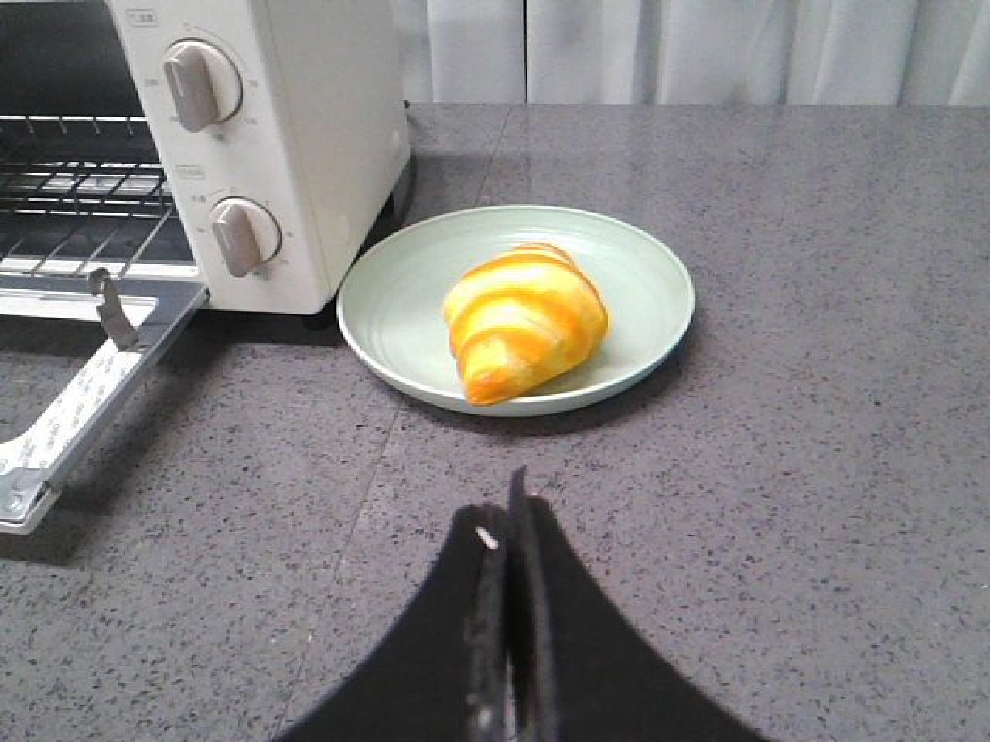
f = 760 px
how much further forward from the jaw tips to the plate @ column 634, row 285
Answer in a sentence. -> Looking down the gripper's axis, the fingertips are behind the plate @ column 634, row 285 by 34cm.
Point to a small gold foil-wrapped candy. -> I can't tell, because I don't see any small gold foil-wrapped candy.
